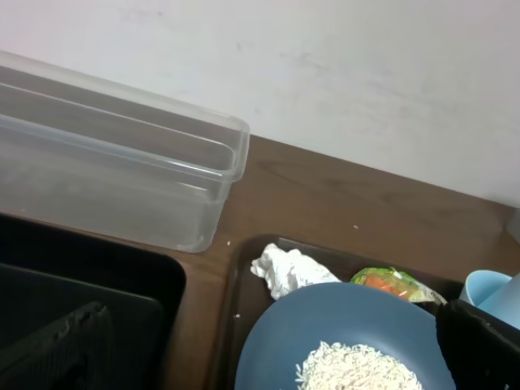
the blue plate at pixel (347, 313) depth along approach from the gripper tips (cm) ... 14
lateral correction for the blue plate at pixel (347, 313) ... right
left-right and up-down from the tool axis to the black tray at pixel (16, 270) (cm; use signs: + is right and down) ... -20, 9
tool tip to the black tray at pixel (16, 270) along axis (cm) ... 14
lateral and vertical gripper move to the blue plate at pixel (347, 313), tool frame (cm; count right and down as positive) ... 6, 13
